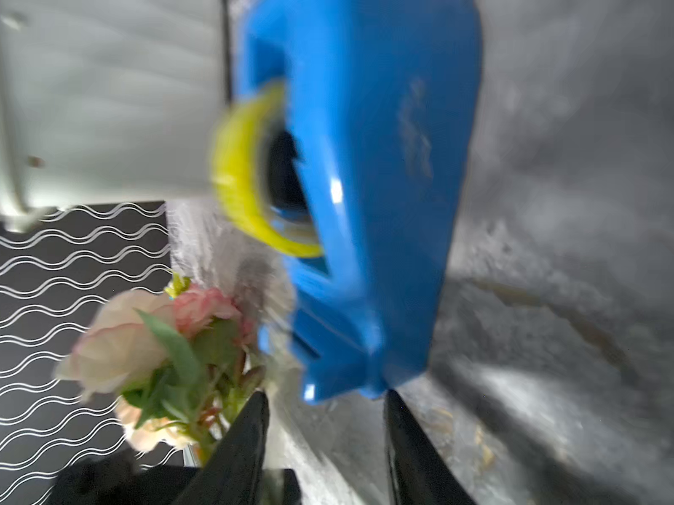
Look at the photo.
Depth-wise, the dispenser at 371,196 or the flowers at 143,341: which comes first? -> dispenser
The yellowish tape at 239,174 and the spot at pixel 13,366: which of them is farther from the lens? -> spot at pixel 13,366
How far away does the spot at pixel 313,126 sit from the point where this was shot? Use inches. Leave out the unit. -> 2.4
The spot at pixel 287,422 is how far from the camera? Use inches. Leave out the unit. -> 7.8
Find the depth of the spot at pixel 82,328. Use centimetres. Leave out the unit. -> 53.5
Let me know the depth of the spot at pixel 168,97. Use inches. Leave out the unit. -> 7.3
